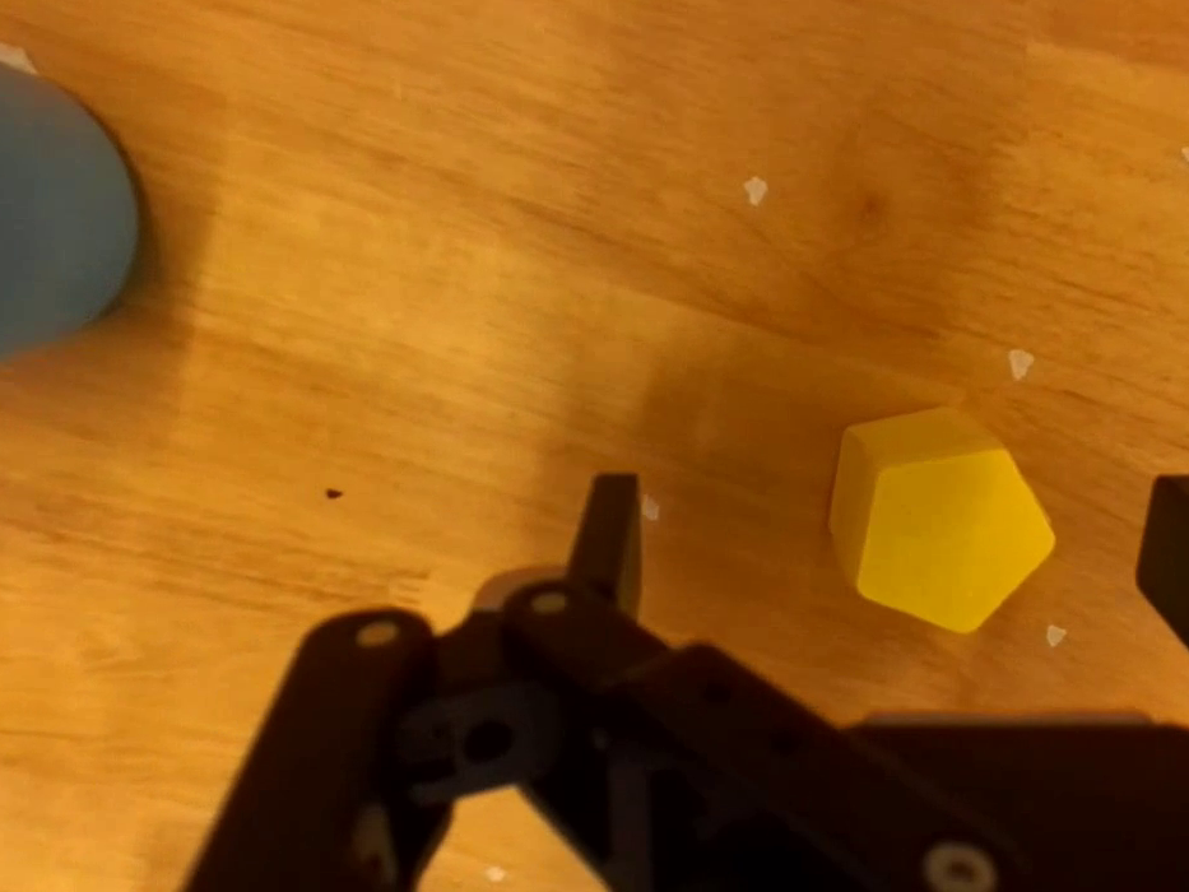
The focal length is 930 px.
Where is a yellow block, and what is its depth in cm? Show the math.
Position in the image: (957, 535)
Edges: (843, 433), (1009, 596)
Size in pixels = √((1009 - 843)² + (596 - 433)²) = 233 px
Actual size ≈ 5.1 cm
Depth = focal length × actual size / size in pixels = 930 × 5.1 / 233 = 20.4 cm
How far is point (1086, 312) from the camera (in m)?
0.220
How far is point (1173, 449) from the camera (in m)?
0.228
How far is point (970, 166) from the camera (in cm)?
21.3
